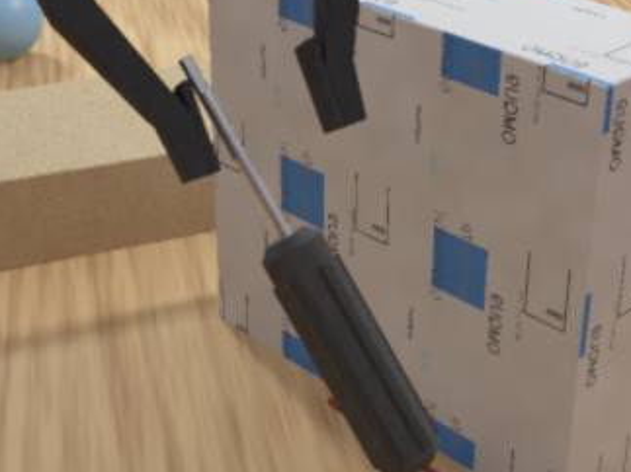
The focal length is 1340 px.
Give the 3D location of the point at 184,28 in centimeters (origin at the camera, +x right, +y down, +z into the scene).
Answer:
(-9.5, -15.1, 96.9)

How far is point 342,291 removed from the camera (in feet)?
1.085

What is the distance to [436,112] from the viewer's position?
0.472 metres

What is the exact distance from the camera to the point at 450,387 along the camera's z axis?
0.517 meters

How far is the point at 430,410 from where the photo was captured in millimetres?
531

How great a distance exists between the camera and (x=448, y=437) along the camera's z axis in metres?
0.529

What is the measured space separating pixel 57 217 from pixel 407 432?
363 mm

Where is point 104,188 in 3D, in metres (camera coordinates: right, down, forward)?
(-0.104, -0.024, 0.662)

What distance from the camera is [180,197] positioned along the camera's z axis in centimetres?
68.1

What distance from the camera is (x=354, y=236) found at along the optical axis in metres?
0.530

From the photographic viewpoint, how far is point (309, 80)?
0.341 meters
